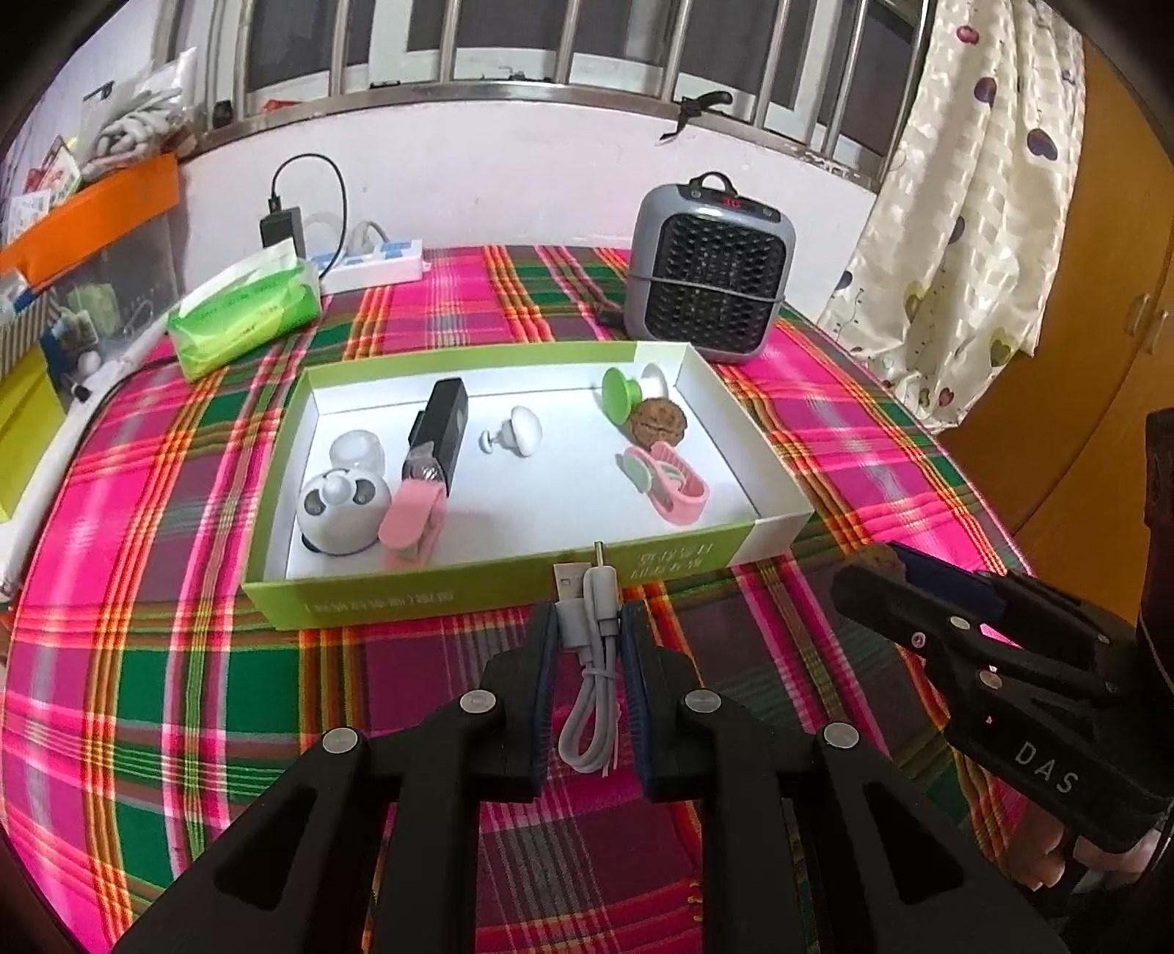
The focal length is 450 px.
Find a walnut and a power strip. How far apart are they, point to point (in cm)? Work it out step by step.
Walnut: pixel (659, 424), depth ≈ 23.5 cm
Power strip: pixel (375, 264), depth ≈ 36.4 cm
Difference in the image plane ≈ 31.0 cm
Depth difference = 36.4 − 23.5 = 12.9 cm
Straight-line distance = √(difference in the image plane² + depth difference²) = √(31.0² + 12.9²) = 33.6 cm
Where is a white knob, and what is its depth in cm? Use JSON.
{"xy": [518, 433], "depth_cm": 22.1}
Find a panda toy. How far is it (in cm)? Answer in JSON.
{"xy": [342, 510], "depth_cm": 17.5}
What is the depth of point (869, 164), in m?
0.543
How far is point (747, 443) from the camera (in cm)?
23.4
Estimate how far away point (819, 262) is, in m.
0.610
